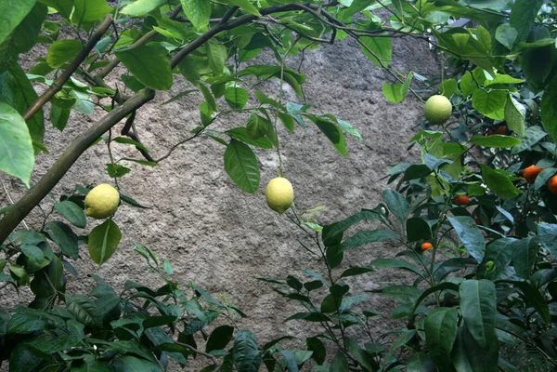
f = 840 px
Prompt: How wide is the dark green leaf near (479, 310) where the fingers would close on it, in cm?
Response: 7 centimeters

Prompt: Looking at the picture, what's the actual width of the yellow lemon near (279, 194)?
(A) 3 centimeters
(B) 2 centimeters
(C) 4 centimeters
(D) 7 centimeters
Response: D

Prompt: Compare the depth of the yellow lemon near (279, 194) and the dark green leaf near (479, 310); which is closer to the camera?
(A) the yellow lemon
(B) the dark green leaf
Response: B

